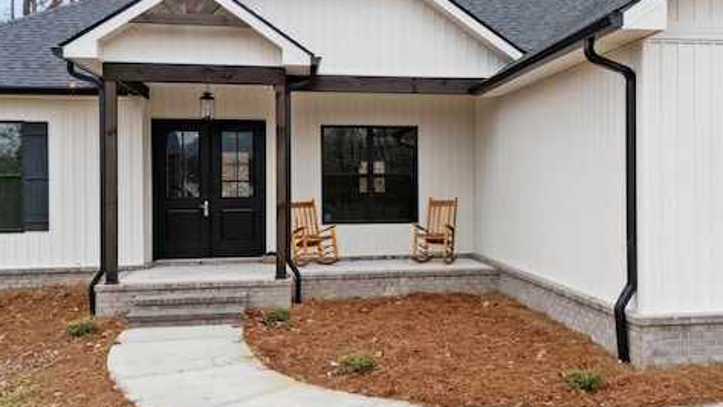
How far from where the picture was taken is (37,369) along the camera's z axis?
18.8ft

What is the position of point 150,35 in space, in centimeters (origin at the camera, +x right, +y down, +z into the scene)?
(-232, -185, 721)

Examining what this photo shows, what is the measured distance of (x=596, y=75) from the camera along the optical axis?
5553mm

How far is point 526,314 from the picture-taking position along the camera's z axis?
6.94 metres

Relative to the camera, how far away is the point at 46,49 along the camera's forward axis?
373 inches

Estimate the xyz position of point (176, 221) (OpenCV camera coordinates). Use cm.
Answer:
(-258, 24, 918)

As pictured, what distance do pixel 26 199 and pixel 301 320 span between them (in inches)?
167

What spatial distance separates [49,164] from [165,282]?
264cm

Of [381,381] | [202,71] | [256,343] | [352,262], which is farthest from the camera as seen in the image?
[352,262]

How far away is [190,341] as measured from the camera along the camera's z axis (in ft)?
20.3

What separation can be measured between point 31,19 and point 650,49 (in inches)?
376

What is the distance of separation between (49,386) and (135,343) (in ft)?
3.48

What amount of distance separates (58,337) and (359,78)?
14.6ft

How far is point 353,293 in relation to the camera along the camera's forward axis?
8.07 metres

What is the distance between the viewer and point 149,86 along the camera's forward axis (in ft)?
29.4

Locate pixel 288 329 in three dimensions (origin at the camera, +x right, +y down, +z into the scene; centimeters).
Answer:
(-75, 130, 666)

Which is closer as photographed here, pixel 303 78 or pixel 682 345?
pixel 682 345

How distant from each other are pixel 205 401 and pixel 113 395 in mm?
724

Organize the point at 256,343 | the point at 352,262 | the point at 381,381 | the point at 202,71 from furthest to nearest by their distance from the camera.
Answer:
the point at 352,262
the point at 202,71
the point at 256,343
the point at 381,381

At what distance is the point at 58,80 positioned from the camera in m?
8.58

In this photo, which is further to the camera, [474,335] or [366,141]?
[366,141]

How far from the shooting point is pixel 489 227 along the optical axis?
8.69 metres
